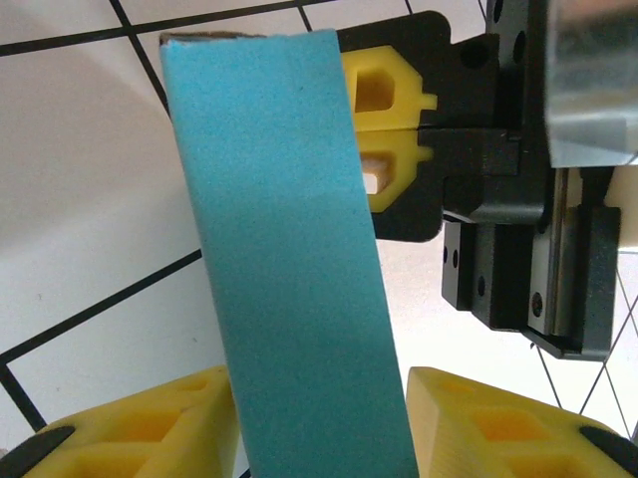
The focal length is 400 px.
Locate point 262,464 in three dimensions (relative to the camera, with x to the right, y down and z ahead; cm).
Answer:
(-0.9, 3.5, 6.2)

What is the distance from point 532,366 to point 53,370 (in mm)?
339

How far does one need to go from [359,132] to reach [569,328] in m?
0.070

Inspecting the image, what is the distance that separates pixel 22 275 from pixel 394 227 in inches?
5.26

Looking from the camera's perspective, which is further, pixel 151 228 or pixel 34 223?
pixel 151 228

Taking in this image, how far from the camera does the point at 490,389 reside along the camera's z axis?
7.7 centimetres

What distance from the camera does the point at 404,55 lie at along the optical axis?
9.5cm

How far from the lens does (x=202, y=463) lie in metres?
0.065

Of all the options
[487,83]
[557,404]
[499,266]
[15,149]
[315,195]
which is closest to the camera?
[315,195]

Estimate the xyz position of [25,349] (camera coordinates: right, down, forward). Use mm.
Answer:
(-104, 38, 139)

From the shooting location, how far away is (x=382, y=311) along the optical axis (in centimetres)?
6.2

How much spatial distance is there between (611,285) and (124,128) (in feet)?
0.579

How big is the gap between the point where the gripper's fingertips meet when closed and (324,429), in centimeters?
3.3

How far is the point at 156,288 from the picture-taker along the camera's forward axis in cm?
16.6

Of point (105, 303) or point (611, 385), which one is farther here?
point (611, 385)

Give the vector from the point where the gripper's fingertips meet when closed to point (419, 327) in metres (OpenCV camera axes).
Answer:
(0.065, 0.022, 0.162)

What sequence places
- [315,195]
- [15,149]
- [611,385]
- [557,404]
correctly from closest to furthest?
[315,195], [15,149], [557,404], [611,385]

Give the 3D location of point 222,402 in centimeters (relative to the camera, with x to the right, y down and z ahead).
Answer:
(-1.8, 3.1, 7.6)

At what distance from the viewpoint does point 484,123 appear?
0.093m

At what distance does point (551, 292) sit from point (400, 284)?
15.3 cm

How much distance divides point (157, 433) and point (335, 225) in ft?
0.166

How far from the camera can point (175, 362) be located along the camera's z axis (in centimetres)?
16.8

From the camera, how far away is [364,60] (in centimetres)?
9.8

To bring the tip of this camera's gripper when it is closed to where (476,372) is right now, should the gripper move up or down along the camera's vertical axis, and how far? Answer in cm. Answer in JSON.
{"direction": "down", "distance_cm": 6.2}

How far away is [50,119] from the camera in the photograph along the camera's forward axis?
15.0 cm

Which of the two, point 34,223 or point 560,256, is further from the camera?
point 34,223

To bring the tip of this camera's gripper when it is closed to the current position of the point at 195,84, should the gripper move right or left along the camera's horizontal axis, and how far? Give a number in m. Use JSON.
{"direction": "left", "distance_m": 0.019}
